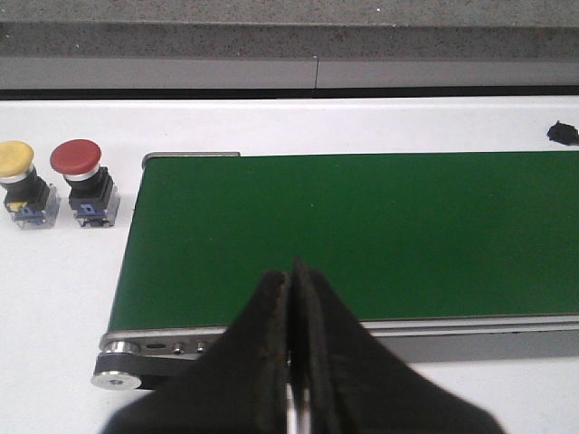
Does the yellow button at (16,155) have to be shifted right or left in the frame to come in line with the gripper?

right

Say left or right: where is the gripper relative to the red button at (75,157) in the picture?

right

